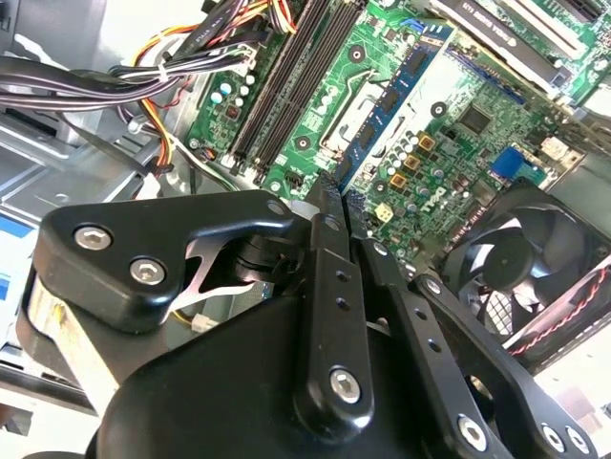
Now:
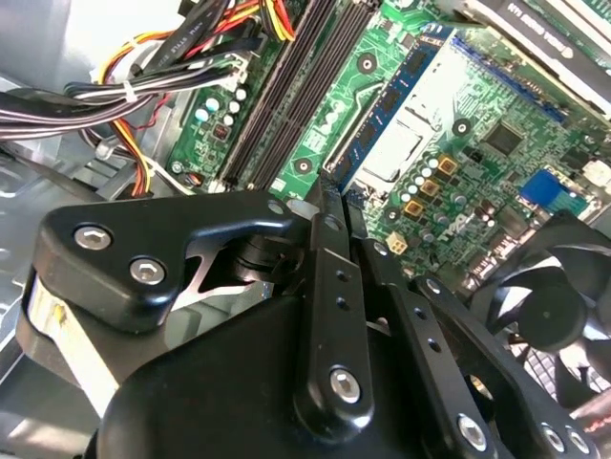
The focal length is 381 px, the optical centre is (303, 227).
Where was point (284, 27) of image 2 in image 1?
[288, 22]
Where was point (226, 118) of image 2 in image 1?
[237, 100]
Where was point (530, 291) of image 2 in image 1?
[493, 245]
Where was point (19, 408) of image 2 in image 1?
hidden
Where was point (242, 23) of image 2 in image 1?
[252, 19]
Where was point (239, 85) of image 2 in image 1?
[248, 71]
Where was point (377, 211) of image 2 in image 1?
[367, 184]
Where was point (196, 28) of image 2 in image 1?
[217, 22]
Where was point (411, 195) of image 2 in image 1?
[396, 169]
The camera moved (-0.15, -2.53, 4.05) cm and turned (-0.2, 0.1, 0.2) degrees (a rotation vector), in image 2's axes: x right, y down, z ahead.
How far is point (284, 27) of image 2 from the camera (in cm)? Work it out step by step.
Match in image 1: (288, 22)
Lens distortion: small
Without the rotation = (288, 22) rotated by (0.2, -0.1, -0.2) degrees = (287, 20)
Parallax in y = 20 − 27 = -7 px, too small to triangulate
Depth by eye ≈ 15.8 cm
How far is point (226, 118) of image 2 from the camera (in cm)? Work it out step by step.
Match in image 1: (237, 100)
Lens distortion: small
Without the rotation = (237, 100) rotated by (0.2, -0.1, -0.2) degrees = (236, 99)
Parallax in y = 99 − 118 = -19 px
Pixels from centre = 99 − 227 = -128 px
Depth = (focal length × move down − pixels from centre × move ahead) / parallax = (381 × (-2.53) − (-128) × 4.05) / (-19) = (-963.93 − (-518.4)) / (-19) = -445.53 / (-19) = 23.4 cm
